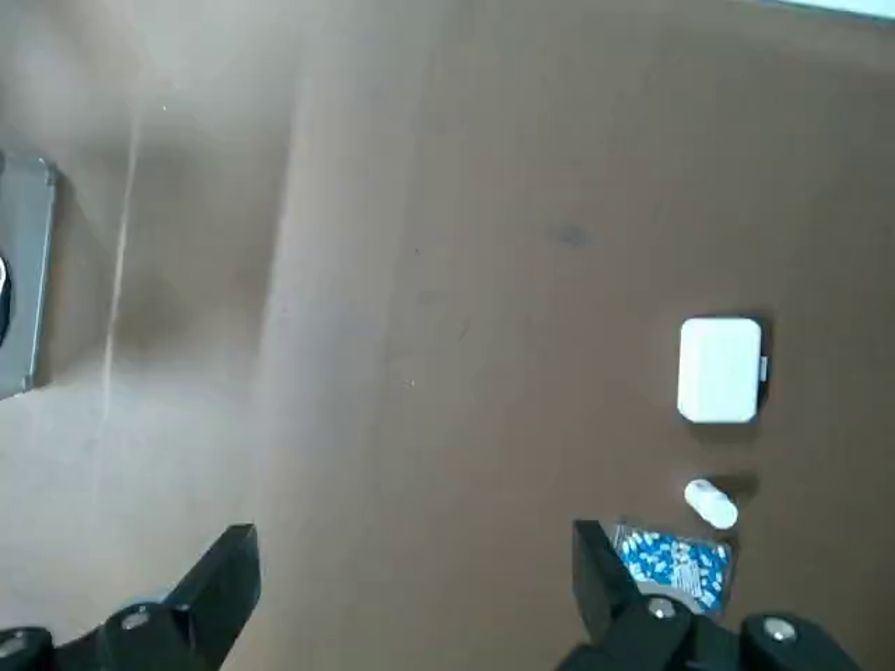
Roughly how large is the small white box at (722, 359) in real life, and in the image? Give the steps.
True size ≈ 10.8 cm
Edges: (722, 318), (722, 422)
Size in the image = 422 − 318 = 104 px
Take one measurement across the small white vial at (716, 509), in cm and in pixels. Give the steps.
True size ≈ 6.0 cm
Edges: (690, 482), (732, 525)
Size in the image = √((732 − 690)² + (525 − 482)²) = 60 px
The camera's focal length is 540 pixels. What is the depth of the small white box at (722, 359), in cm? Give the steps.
Depth = focal length × true size ÷ size in the image = 540 × 10.8 ÷ 104 = 56.1 cm
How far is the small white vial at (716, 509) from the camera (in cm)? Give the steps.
Depth = focal length × true size ÷ size in the image = 540 × 6.0 ÷ 60 = 54.0 cm
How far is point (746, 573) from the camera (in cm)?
61.1
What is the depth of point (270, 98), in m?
0.56
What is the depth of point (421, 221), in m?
0.57
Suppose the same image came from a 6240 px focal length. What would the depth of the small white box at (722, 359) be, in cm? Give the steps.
Depth = focal length × true size ÷ size in the image = 6240 × 10.8 ÷ 104 = 648.0 cm
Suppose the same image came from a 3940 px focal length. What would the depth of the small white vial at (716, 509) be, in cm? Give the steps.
Depth = focal length × true size ÷ size in the image = 3940 × 6.0 ÷ 60 = 394.0 cm
